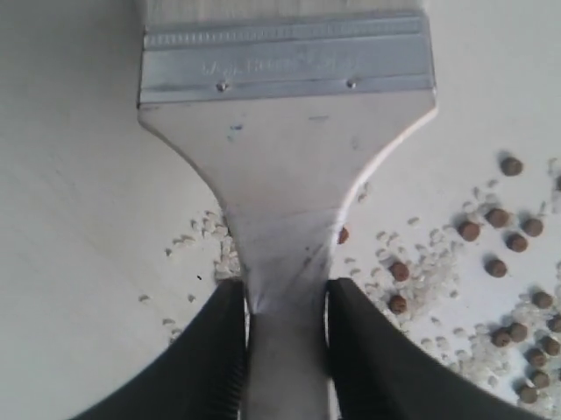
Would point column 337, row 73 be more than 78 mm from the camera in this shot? Yes.
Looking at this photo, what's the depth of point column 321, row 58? 107 mm.
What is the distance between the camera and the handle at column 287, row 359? 103 mm.
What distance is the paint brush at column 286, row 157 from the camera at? 103 mm.
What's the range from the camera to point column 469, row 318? 184 mm.
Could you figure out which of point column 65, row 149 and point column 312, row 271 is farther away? Point column 65, row 149.
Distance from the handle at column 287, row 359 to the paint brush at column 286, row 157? 48 mm.
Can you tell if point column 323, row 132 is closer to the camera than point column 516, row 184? Yes.
